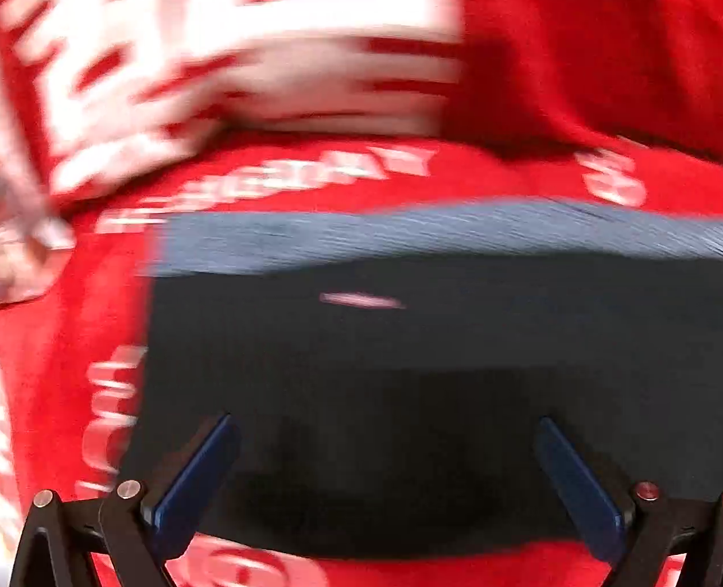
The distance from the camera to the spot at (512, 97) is 210 mm.
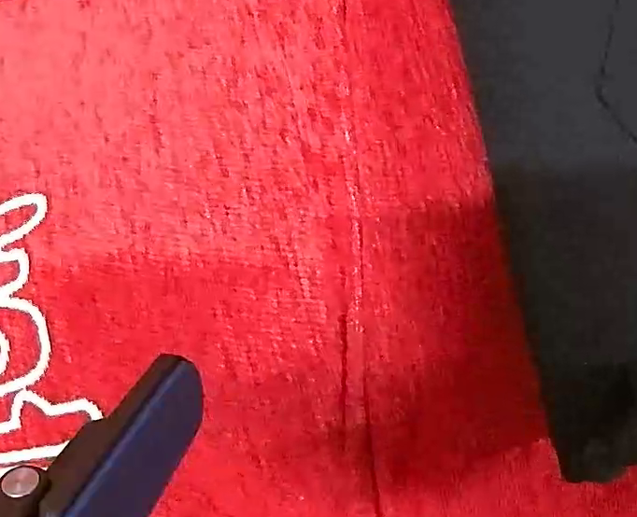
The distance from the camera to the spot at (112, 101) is 241 mm.
